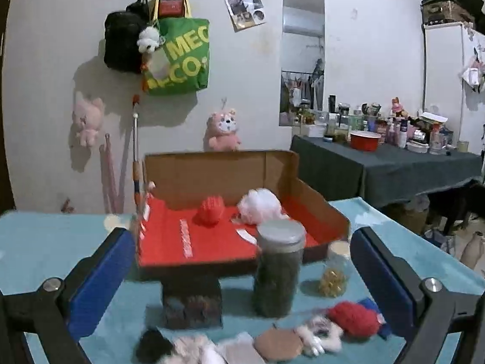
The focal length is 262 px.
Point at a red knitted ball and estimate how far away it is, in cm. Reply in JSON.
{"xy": [212, 210], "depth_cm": 51.4}
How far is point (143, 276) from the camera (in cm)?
34.0
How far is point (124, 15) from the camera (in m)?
0.983
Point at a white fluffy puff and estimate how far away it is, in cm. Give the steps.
Pixel: (260, 206)
Edges: (237, 211), (279, 201)
Span in pixels = √((279 − 237)² + (211 − 201)²) = 43 px
Actual span ≈ 9.0 cm
Distance from the camera = focal length × actual span ÷ span in pixels = 262 × 9.0 ÷ 43 = 54.8 cm
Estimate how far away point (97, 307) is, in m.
0.068
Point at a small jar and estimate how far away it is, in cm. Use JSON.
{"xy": [335, 270], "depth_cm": 31.7}
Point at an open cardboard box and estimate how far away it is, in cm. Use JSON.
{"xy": [241, 183], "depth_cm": 62.4}
